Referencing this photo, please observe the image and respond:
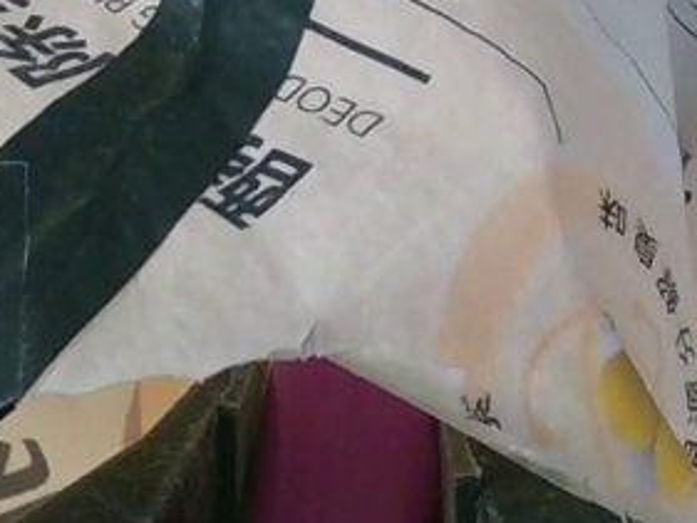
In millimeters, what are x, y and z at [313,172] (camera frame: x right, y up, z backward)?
(-3, 9, -106)

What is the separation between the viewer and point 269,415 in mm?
125

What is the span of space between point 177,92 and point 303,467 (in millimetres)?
41

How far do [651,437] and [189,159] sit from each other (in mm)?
55

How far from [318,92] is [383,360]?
29 mm

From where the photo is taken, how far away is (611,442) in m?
0.106

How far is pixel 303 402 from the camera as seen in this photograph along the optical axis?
0.401ft

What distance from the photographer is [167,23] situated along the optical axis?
11.5 centimetres

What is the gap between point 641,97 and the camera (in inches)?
5.08

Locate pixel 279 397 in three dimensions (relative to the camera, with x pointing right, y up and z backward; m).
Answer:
(-0.008, -0.016, -0.125)

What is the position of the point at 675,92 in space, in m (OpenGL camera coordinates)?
(0.046, 0.024, -0.150)

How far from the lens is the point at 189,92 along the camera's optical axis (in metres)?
0.110

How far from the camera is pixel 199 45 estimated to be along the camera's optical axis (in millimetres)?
113

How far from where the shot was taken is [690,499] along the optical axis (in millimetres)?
113

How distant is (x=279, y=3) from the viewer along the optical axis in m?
0.116

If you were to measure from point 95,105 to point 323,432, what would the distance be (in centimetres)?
4.2
